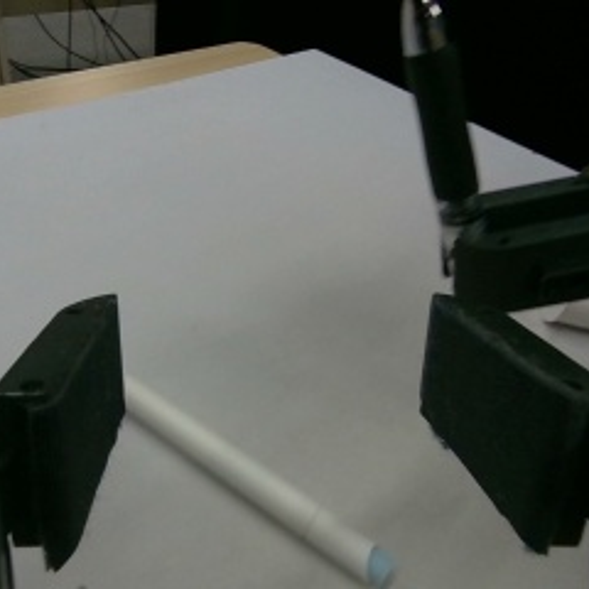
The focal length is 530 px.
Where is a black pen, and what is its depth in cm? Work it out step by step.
Pixel: (430, 60)
Endpoints: (424, 136), (467, 129)
Span in the image = sqrt((467 - 424)^2 + (136 - 129)^2) = 44 px
Actual span ≈ 1.0 cm
Depth = focal length * actual span / span in the image = 530 * 1.0 / 44 = 12.0 cm
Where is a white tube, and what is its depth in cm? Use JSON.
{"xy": [347, 548], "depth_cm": 17.9}
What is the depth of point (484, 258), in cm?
13.6
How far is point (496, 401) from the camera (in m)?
0.080
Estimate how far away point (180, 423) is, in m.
0.210
